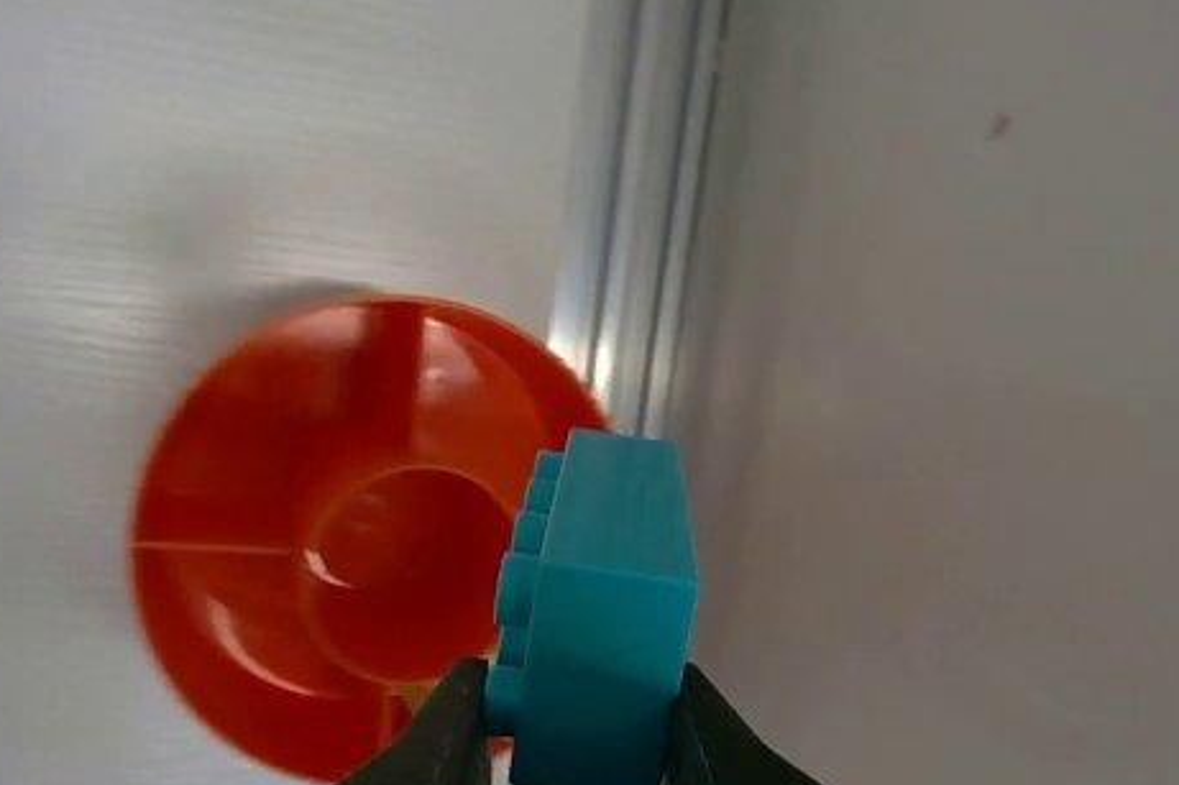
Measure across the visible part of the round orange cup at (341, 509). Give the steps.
Real span: about 14.2 cm
Endpoints: (225, 735), (449, 302)
Span in the image = sqrt((449 - 225)^2 + (735 - 302)^2) = 488 px
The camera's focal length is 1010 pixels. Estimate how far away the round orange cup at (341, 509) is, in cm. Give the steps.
Distance from the camera = focal length * real span / span in the image = 1010 * 14.2 / 488 = 29.4 cm
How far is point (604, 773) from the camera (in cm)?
12.6
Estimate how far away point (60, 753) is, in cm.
36.2
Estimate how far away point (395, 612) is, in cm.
29.9
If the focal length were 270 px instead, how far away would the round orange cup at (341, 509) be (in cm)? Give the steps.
Distance from the camera = focal length * real span / span in the image = 270 * 14.2 / 488 = 7.9 cm
